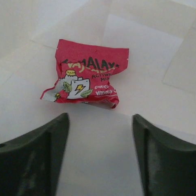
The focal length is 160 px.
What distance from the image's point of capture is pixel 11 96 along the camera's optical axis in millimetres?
161

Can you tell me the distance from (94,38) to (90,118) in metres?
0.134

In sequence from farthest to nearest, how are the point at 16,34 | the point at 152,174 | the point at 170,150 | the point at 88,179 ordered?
the point at 16,34
the point at 88,179
the point at 152,174
the point at 170,150

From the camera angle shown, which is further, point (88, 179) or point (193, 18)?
point (193, 18)

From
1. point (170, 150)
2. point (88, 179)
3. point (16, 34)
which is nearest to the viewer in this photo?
point (170, 150)

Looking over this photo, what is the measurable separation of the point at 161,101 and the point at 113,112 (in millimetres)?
66

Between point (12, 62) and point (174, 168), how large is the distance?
191mm

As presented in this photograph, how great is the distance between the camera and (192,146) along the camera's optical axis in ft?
0.222

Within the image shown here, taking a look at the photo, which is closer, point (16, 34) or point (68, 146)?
point (68, 146)

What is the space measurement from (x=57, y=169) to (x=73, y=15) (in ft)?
0.788

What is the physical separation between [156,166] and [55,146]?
63 millimetres

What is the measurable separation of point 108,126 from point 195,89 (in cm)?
14.4

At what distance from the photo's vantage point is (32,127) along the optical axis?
0.482 feet

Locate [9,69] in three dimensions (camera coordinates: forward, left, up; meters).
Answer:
(0.180, 0.096, 0.032)

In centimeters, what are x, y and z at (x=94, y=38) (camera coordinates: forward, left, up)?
(24.0, 0.5, 8.9)

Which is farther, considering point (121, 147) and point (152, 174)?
point (121, 147)

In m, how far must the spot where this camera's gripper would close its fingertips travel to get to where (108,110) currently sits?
0.022

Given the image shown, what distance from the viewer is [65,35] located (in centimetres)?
23.3

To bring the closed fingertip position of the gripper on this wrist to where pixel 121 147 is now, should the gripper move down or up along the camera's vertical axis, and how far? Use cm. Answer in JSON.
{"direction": "down", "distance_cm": 3.1}

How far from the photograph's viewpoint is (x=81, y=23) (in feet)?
0.837

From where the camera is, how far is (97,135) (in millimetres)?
153

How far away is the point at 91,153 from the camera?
142 millimetres

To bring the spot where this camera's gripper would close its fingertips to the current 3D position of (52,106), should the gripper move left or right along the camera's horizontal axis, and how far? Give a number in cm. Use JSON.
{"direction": "left", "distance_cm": 5.1}

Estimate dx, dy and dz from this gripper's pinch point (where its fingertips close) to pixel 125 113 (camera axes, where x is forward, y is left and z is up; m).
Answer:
(0.023, -0.025, -0.001)

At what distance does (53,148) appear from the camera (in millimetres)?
102

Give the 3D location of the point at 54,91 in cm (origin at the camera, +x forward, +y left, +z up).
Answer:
(15.8, 4.2, 0.7)

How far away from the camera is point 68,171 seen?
131 millimetres
